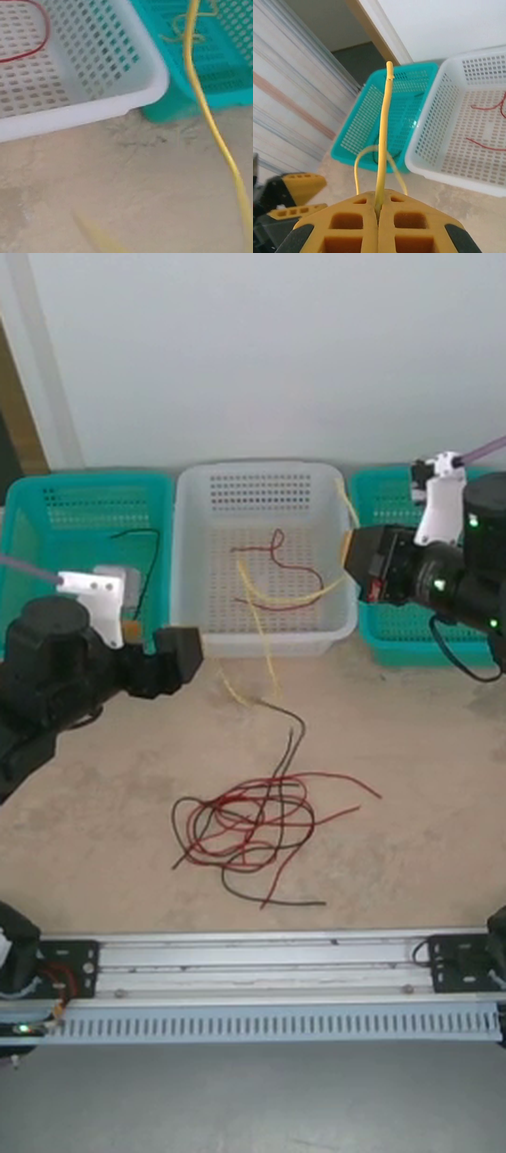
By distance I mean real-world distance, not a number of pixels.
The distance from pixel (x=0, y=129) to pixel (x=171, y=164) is 24.0 cm.
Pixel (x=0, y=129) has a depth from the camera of 30.1 cm.
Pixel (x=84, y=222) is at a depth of 41.6 cm.
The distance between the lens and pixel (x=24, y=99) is 44.2 cm.
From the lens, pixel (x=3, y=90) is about 43.5 cm away.
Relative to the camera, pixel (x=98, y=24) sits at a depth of 45.1 cm.
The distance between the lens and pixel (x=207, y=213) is 48.6 cm.
